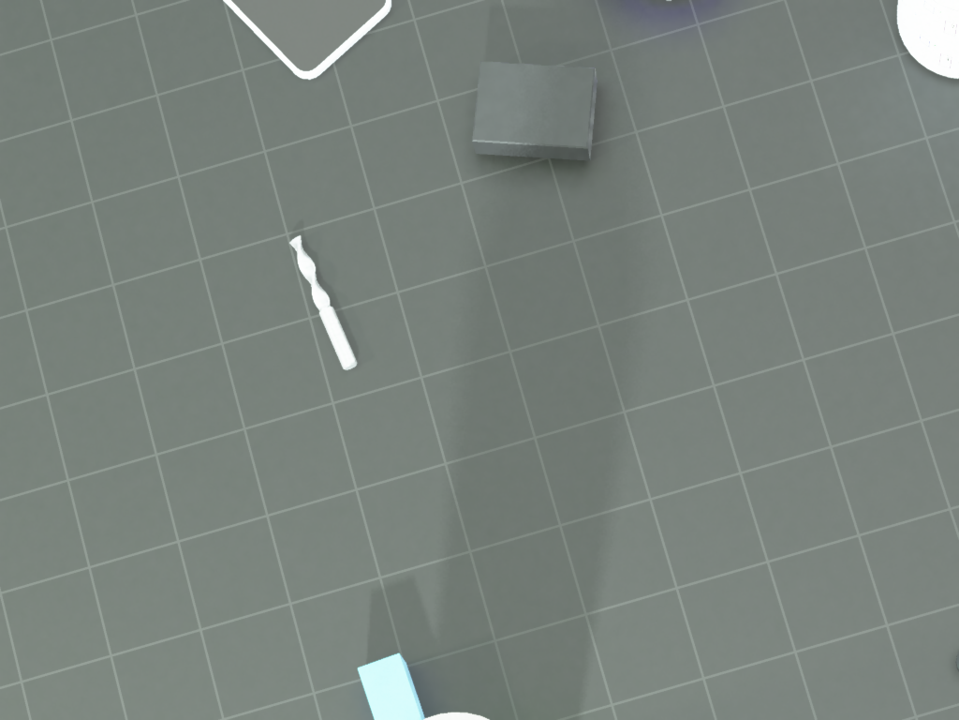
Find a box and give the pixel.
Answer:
[535, 111]

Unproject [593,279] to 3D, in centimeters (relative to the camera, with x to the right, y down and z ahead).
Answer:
(6.3, -4.4, 172.9)

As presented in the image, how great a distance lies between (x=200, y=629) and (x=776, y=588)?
1.022ft

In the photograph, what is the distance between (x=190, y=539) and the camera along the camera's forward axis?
5.619ft

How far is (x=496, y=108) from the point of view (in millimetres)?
1735

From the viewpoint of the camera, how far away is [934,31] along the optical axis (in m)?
1.680

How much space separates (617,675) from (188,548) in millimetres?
244

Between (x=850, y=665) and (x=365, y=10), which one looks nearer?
(x=850, y=665)

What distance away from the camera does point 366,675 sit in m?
1.652

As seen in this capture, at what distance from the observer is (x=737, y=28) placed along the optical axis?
1.758 metres

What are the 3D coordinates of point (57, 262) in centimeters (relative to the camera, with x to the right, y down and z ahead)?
(-23.7, -5.5, 176.0)

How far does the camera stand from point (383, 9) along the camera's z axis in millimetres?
1772

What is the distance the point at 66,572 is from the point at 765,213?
0.431 m

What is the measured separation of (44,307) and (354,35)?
0.232 meters

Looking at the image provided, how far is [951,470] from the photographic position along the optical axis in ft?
5.525

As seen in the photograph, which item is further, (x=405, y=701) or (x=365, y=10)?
(x=365, y=10)

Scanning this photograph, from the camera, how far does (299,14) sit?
69.89 inches
